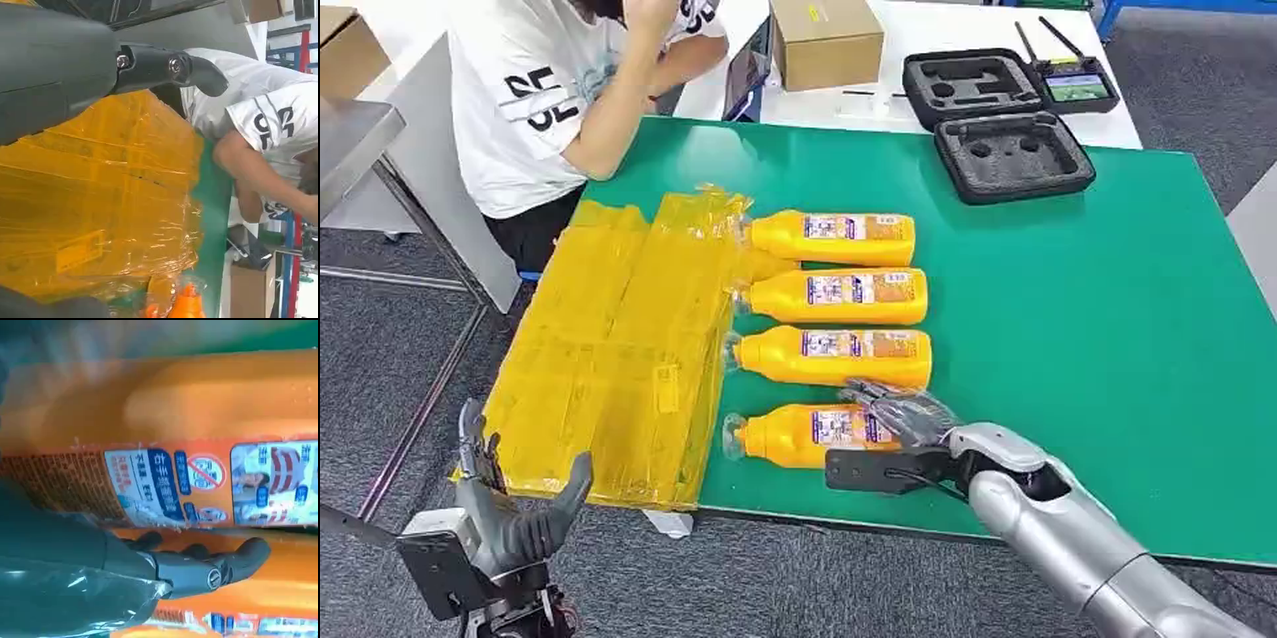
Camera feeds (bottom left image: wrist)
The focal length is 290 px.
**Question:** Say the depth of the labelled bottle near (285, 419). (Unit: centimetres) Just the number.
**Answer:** 9.7

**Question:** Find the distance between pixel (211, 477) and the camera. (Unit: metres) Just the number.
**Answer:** 0.113

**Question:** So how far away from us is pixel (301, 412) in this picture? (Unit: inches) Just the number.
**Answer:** 3.7

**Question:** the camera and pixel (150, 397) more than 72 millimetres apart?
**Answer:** Yep

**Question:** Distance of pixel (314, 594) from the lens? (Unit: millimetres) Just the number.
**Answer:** 144

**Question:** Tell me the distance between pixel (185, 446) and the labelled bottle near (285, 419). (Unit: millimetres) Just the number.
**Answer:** 37

